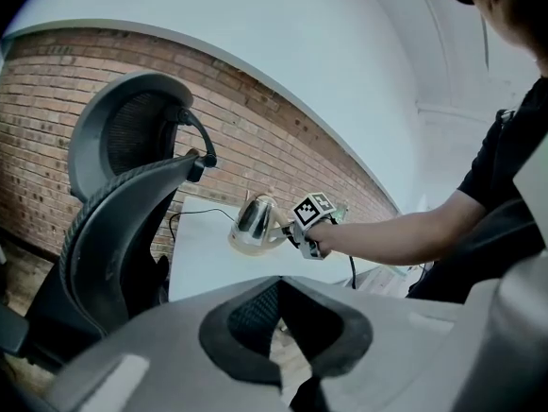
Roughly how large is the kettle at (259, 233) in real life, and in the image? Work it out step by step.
Physical span: about 17.6 cm
Opposite edges: (242, 206), (270, 249)
Apparent span = sqrt((270 - 242)^2 + (249 - 206)^2) = 51 px
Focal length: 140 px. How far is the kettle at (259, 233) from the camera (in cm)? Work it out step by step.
Depth = focal length * physical span / apparent span = 140 * 17.6 / 51 = 48.3 cm
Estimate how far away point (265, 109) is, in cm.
69.5
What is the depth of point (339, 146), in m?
1.05
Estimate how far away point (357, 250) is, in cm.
29.6
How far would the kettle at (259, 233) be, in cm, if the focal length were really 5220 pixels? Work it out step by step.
Depth = focal length * physical span / apparent span = 5220 * 17.6 / 51 = 1801.4 cm
